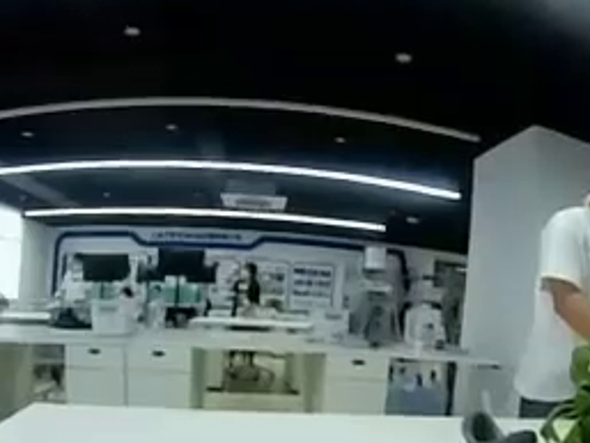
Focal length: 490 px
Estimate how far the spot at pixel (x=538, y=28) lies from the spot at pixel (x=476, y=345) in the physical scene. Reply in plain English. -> Straight line: 1.86 meters.
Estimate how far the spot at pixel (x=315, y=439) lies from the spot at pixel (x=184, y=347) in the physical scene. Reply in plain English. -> Straight line: 1.50 meters.
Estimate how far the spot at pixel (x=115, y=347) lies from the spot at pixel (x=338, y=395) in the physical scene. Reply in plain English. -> Straight line: 1.16 meters.
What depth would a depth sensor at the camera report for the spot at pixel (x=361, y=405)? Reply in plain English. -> About 2.33 meters.
